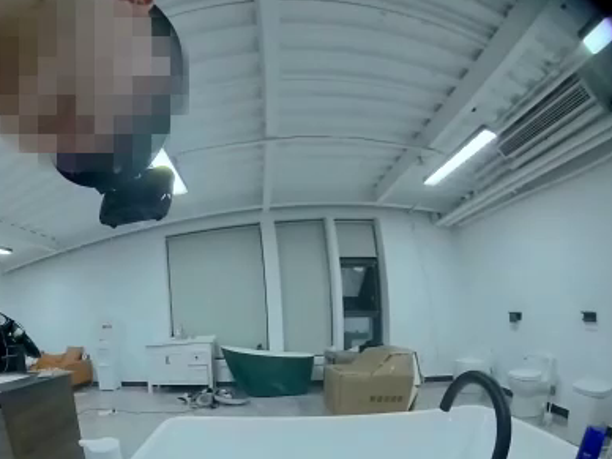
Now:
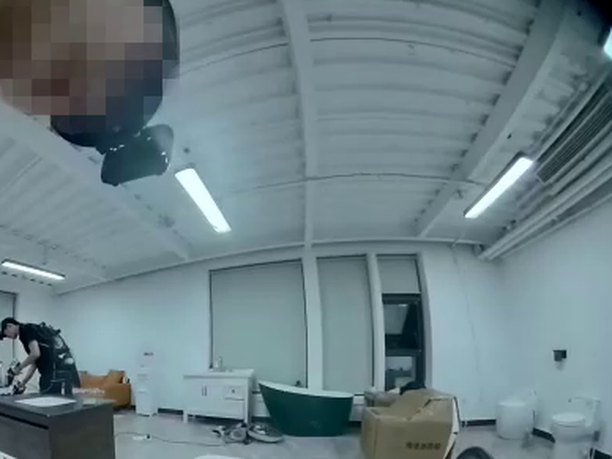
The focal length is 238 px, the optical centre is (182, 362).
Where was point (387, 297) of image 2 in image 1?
[344, 260]
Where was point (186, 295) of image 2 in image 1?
[142, 264]
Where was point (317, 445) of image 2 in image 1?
[283, 405]
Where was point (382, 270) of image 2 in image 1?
[339, 234]
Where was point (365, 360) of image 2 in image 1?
[323, 322]
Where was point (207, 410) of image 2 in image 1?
[171, 379]
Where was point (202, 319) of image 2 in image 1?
[160, 287]
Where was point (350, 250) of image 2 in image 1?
[308, 214]
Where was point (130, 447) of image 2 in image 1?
[95, 423]
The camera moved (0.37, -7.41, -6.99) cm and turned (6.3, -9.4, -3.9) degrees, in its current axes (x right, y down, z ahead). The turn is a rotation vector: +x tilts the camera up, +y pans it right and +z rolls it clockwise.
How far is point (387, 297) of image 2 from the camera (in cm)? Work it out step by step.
In image 1: (344, 260)
Lens distortion: too large to triangulate
Depth by eye ≈ 279.9 cm
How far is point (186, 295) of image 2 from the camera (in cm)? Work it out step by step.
In image 1: (142, 264)
Lens distortion: small
With the camera's turn undone = (142, 264) rotated by (-6.3, 9.4, 3.9) degrees = (188, 293)
Shift in x = 188 - 186 = 2 px, too small to triangulate
Depth by eye ≈ 403.7 cm
